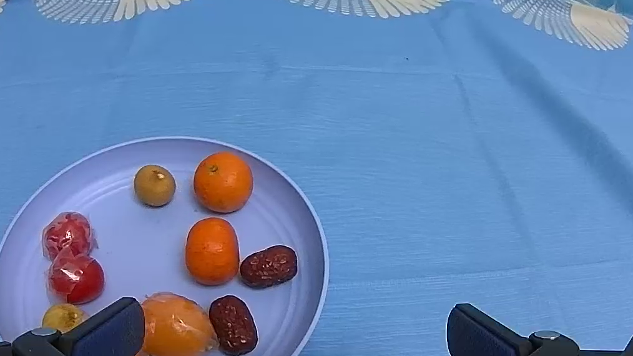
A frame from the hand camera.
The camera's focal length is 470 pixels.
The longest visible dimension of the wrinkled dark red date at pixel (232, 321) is 0.032 m.
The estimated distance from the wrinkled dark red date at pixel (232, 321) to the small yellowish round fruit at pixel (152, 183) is 0.109 m.
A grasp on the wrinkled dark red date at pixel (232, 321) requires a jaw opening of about 0.021 m.
